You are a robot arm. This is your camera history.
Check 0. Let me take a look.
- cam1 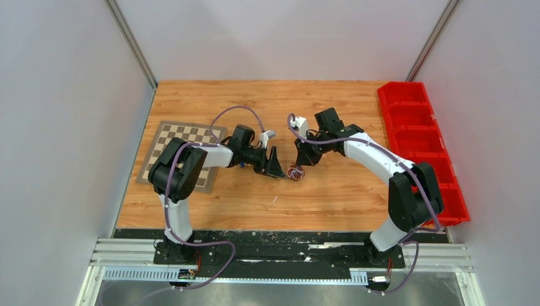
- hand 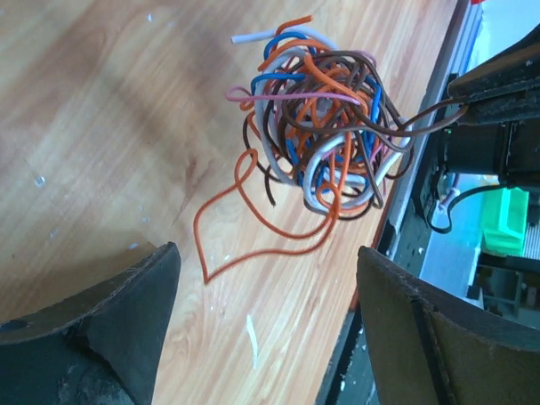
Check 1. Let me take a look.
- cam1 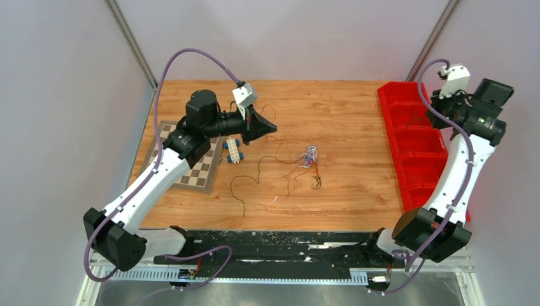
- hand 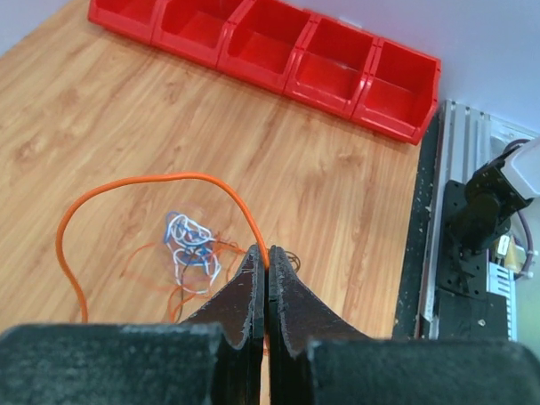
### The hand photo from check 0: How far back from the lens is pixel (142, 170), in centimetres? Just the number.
14.2

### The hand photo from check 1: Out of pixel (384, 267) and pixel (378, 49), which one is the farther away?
pixel (378, 49)

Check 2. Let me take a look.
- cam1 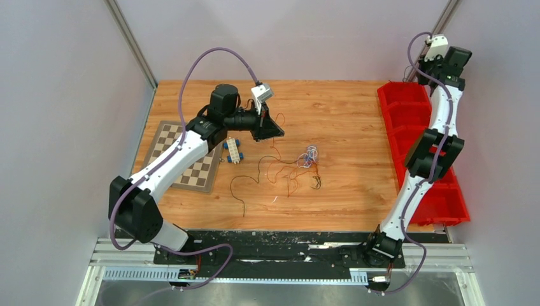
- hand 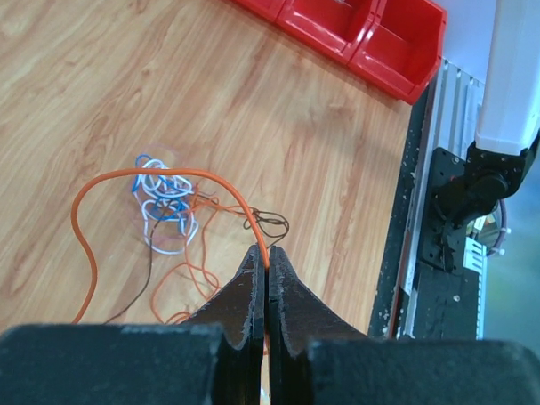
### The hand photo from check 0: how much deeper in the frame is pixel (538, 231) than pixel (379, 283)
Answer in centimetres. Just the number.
376.8

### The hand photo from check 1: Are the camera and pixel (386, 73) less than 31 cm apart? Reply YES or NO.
NO

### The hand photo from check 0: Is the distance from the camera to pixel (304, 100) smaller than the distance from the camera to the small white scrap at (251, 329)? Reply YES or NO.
YES

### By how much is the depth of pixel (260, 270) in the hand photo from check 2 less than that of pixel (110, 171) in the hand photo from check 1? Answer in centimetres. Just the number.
42.8

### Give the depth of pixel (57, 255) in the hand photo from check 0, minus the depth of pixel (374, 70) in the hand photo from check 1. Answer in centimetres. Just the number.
-51.7

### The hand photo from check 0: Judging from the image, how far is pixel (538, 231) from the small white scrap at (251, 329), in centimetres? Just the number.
460.1

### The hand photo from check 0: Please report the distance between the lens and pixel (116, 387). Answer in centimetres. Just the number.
8.7

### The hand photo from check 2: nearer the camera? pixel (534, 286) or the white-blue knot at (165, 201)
white-blue knot at (165, 201)

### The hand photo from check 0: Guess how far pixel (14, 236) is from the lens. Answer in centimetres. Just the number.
11.0

